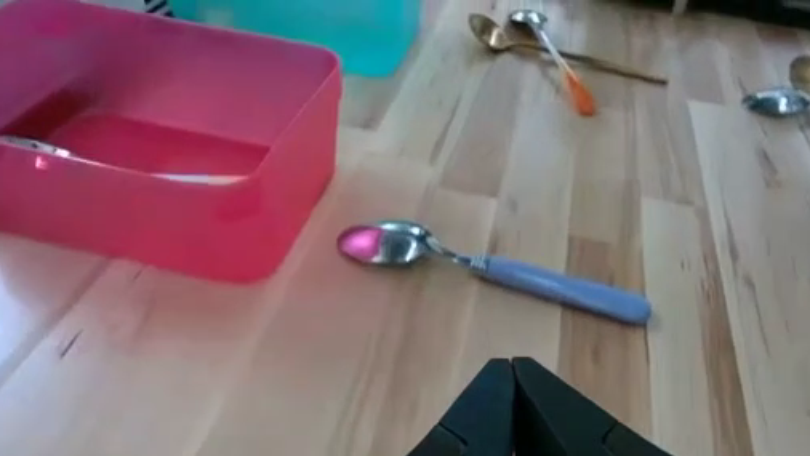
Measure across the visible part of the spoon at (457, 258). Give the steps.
True span: about 16.2 cm
Endpoints: (342, 232), (647, 301)
Span in pixels = sqrt((647 - 342)^2 + (301 - 232)^2) = 313 px
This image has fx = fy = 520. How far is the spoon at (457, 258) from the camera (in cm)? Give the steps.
Distance = focal length * true span / span in pixels = 520 * 16.2 / 313 = 26.9 cm
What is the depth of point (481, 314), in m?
0.256
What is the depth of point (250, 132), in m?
0.317
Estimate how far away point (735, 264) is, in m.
0.300
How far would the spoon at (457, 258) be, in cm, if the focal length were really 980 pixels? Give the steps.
Distance = focal length * true span / span in pixels = 980 * 16.2 / 313 = 50.7 cm
